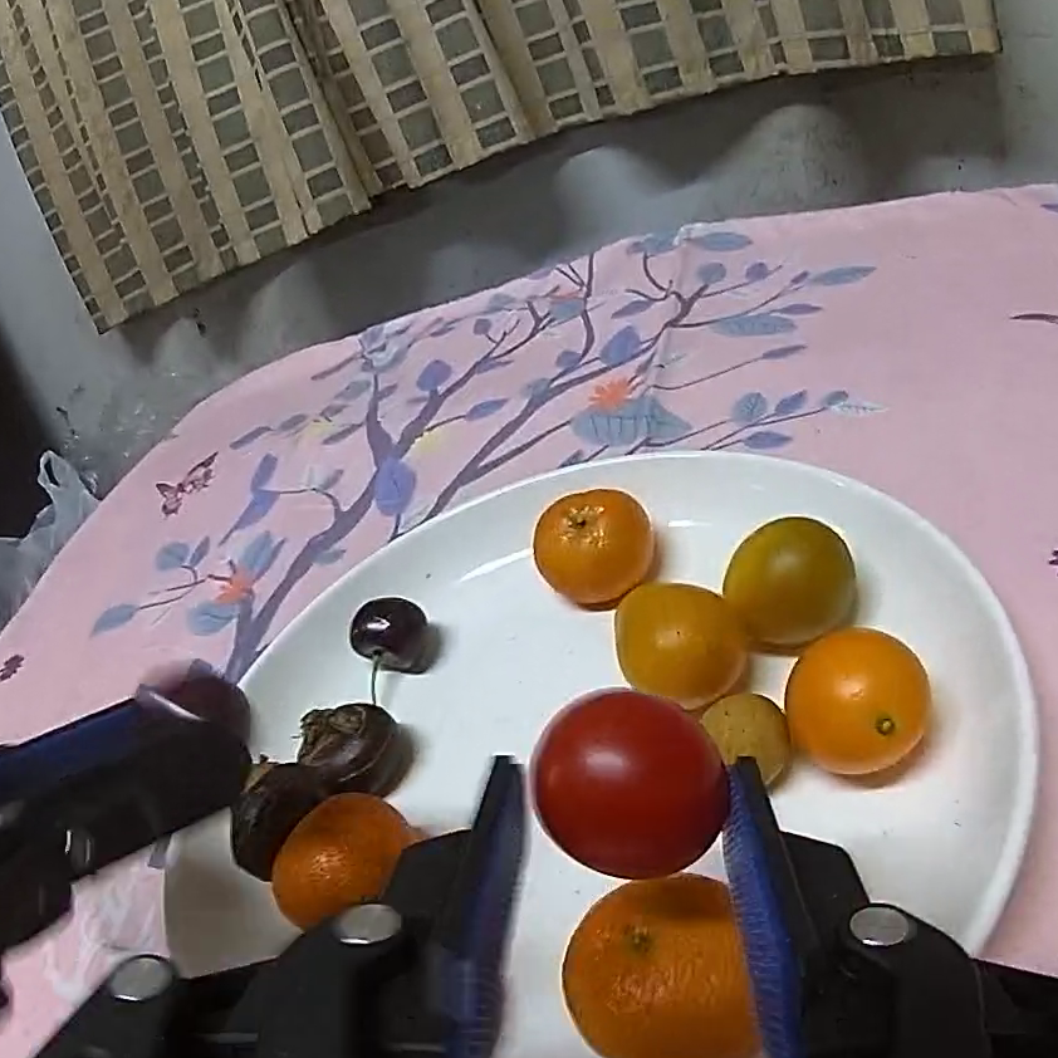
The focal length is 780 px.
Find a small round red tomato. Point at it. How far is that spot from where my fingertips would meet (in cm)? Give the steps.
Where the fingertips would meet: at (633, 798), depth ≈ 12.9 cm
Small round red tomato: at (625, 774), depth ≈ 10.7 cm
Forward = object depth - fingertip depth = 10.7 - 12.9 = -2.2 cm
Right of the fingertips ≈ -0.1 cm
Down from the fingertips ≈ -1.0 cm
Total distance = sqrt(forward^2 + right^2 + down^2) = sqrt((-2.2)^2 + (-0.1)^2 + (-1.0)^2) = 2.4 cm
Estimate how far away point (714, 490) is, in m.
0.28
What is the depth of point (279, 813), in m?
0.20
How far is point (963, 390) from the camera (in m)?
0.32
